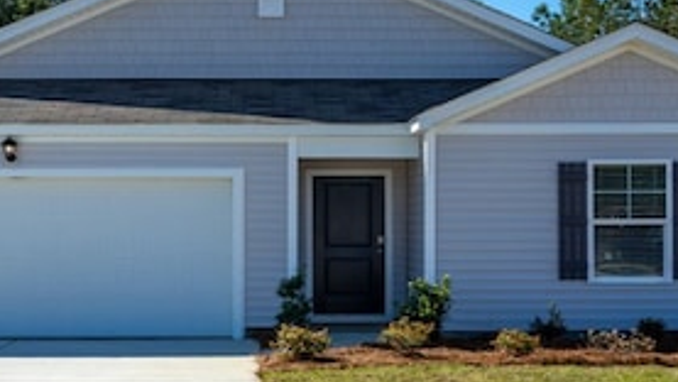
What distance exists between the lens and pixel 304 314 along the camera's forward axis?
42.4 feet

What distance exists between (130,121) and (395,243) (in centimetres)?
395

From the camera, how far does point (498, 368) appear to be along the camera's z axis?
1102 centimetres

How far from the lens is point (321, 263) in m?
14.8

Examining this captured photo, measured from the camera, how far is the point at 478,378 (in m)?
10.4

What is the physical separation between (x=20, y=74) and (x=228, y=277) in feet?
16.1

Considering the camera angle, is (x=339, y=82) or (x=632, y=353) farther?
(x=339, y=82)

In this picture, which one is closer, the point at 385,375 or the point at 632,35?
the point at 385,375

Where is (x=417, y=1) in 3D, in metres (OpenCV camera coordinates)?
(1.14, -2.78, 15.85)

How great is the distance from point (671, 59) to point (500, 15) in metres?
3.43

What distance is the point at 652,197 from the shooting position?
514 inches

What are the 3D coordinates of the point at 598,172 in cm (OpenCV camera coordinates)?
(311, -22, 1305)

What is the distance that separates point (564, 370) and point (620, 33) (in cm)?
426

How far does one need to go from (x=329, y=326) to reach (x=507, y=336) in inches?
119

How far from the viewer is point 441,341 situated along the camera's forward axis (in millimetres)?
12724

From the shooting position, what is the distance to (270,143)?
13.5m

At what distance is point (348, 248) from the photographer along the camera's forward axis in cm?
1483

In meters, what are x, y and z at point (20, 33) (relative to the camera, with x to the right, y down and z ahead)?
(-4.68, -2.32, 15.74)

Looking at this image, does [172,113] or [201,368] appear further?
[172,113]

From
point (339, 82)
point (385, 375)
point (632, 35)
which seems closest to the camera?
point (385, 375)

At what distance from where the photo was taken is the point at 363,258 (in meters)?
14.8

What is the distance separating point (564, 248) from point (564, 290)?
51cm

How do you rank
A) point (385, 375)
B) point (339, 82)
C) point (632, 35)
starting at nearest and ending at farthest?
point (385, 375), point (632, 35), point (339, 82)
